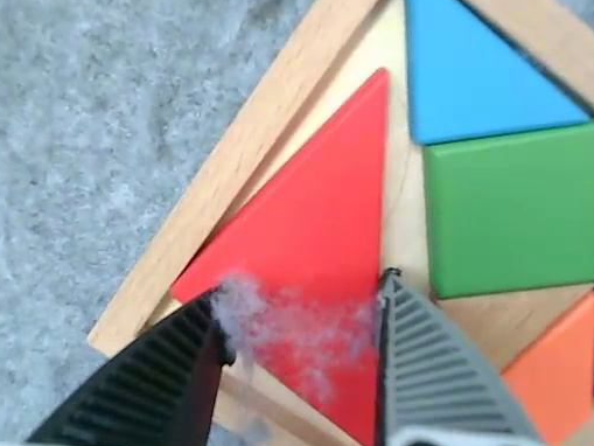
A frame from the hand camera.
The actual distance between the red triangle located at (x=301, y=230) and the square wooden tray located at (x=278, y=90) is close to 3.0 centimetres.
The z-distance from the camera to pixel (x=109, y=54) is 10.7 centimetres.
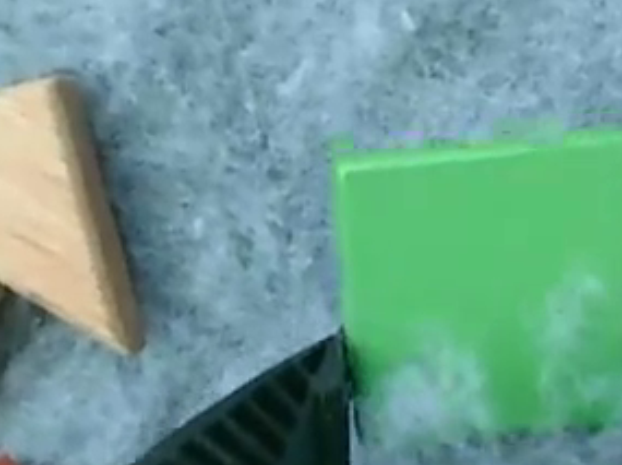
The actual distance between pixel (x=533, y=361) and the green square located at (x=489, y=273) is close to 1.2 centimetres.
The z-distance from the camera to pixel (x=439, y=225) is 11.7 centimetres.
